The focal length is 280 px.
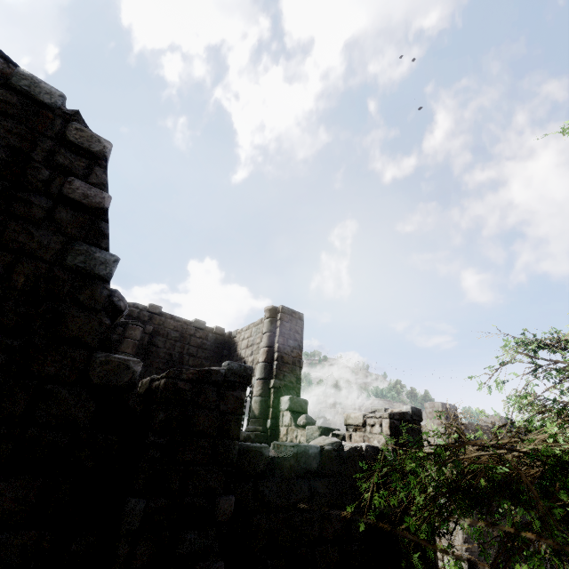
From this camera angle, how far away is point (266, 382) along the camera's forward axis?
1058 centimetres

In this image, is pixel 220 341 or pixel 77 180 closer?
pixel 77 180

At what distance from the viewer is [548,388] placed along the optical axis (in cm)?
523

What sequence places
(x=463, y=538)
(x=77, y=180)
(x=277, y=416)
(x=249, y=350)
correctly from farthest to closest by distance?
1. (x=463, y=538)
2. (x=249, y=350)
3. (x=277, y=416)
4. (x=77, y=180)

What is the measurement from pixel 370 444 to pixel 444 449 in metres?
4.65

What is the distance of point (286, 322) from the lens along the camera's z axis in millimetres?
11750

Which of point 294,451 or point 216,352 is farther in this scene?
point 216,352

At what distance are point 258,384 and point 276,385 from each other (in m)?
0.72

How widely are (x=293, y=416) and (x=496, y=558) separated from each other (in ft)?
27.1

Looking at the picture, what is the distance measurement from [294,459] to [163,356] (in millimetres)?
9946

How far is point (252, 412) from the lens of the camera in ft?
33.4

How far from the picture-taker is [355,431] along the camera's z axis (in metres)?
6.95

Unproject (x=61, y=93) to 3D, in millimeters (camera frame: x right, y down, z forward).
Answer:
(-3627, -3105, 4633)

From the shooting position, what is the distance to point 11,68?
4.32 meters

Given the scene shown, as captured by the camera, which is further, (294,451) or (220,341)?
(220,341)

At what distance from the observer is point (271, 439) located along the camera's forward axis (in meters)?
9.57

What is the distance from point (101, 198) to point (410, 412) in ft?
25.6

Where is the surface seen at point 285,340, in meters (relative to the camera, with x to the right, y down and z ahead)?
(0.05, 2.26, 11.39)

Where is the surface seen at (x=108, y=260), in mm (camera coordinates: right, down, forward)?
(-2641, -353, 4258)

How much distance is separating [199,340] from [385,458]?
10599mm

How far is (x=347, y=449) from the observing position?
6.40 m

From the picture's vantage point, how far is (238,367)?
457 cm

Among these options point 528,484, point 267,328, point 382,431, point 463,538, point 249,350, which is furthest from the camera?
point 463,538
